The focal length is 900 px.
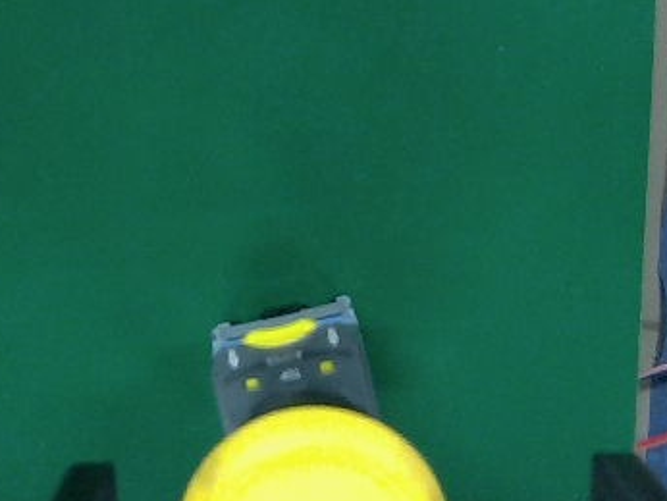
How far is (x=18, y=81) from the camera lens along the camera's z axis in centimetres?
18.2

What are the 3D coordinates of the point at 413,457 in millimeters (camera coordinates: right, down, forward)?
(14, 36, 162)

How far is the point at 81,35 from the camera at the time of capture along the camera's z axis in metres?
0.181

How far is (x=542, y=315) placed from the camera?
0.201 meters

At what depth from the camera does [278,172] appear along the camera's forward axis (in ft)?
0.625

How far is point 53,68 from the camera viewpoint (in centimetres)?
18.2

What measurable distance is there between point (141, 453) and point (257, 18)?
3.88 inches

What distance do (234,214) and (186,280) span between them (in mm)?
18

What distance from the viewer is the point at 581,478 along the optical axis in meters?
0.209

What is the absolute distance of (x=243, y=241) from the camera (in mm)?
193

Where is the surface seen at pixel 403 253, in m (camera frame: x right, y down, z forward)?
(0.015, 0.001, 0.196)

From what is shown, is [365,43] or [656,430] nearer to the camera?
[365,43]

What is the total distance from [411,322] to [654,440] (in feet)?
0.413

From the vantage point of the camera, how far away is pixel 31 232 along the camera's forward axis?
0.618 ft

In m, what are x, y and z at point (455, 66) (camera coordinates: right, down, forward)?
(0.026, -0.039, 0.189)

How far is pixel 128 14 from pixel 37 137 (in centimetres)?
3.2

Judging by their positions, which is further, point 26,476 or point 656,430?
point 656,430

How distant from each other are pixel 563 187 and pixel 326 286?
0.055 metres

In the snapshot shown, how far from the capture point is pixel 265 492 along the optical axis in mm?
155
